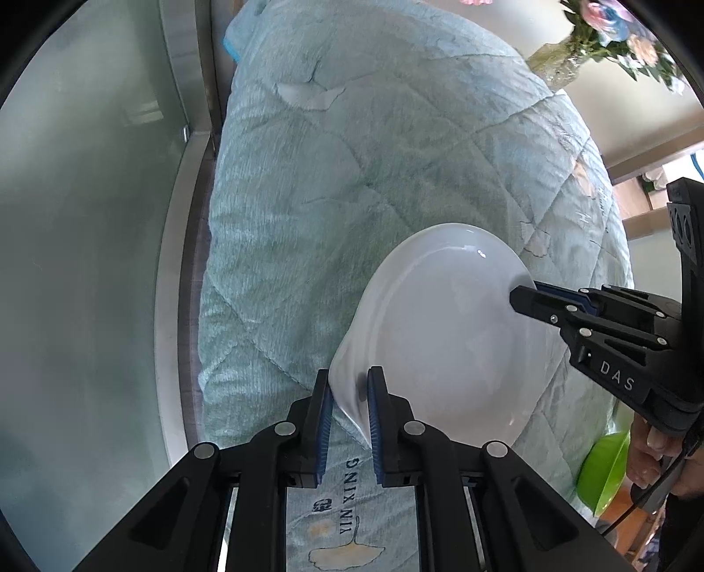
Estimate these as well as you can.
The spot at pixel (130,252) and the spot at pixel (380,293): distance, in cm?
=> 52.0 cm.
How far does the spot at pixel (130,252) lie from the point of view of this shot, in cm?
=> 37.9 cm.
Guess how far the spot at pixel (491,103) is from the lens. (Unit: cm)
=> 16.6 cm.
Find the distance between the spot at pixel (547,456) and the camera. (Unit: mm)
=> 153 mm.
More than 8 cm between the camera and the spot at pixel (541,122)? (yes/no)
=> Yes.
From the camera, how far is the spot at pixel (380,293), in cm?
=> 11.1 cm.
